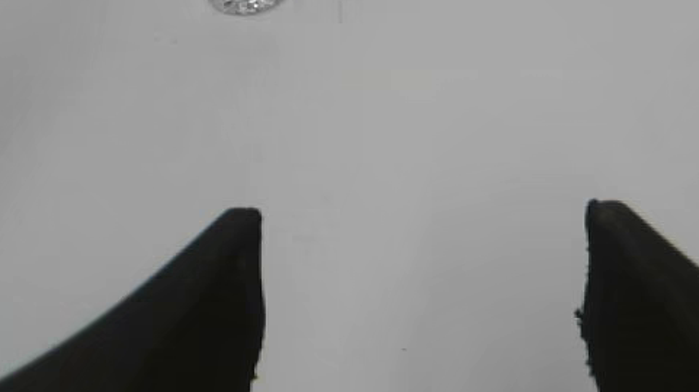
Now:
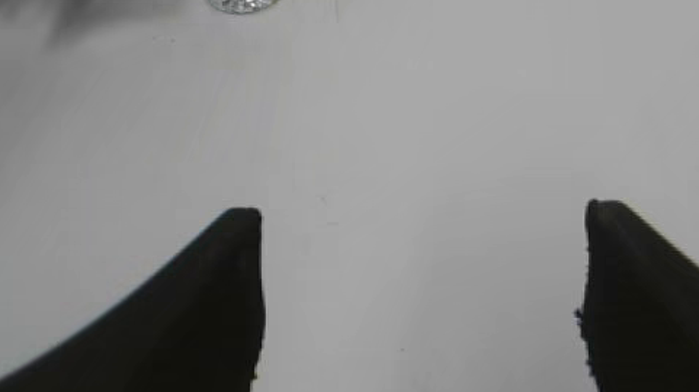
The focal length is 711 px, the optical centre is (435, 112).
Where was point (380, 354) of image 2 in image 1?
[379, 354]
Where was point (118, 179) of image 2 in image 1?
[120, 179]
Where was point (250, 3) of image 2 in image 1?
[253, 4]
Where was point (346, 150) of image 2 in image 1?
[347, 151]
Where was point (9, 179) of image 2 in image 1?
[12, 178]
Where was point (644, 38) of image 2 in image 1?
[644, 40]
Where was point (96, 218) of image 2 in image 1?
[98, 218]
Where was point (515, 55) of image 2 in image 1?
[515, 57]
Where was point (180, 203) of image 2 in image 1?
[182, 203]
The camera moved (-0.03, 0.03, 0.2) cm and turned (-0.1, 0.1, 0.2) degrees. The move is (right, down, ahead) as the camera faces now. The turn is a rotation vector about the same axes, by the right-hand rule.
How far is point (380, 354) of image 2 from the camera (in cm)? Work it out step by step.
In image 1: (379, 354)
Lens distortion: small
Without the rotation = (379, 354) rotated by (0.1, -0.1, -0.2) degrees = (379, 353)
Parallax in x = 379 - 380 = -1 px, too small to triangulate
Depth by eye ~ 35.1 cm
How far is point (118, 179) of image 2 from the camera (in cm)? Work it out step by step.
In image 1: (120, 179)
Lens distortion: small
Without the rotation = (120, 179) rotated by (0.1, -0.1, -0.2) degrees = (119, 179)
Parallax in x = 119 - 118 = 1 px, too small to triangulate
Depth by eye ~ 40.8 cm
